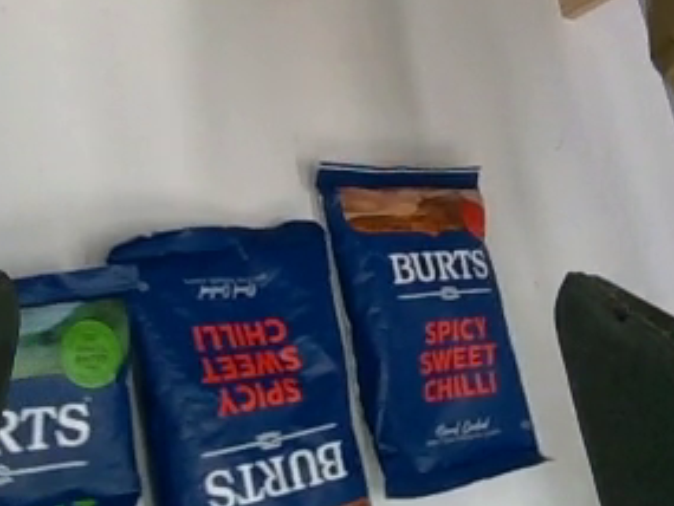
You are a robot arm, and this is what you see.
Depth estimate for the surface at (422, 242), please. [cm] 56.1 centimetres
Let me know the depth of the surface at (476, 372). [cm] 56.5 centimetres
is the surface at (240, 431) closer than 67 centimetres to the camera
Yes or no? yes
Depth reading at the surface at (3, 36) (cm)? 45.9 centimetres
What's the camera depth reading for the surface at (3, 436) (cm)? 37.8 centimetres
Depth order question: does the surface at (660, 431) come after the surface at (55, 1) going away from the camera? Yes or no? no
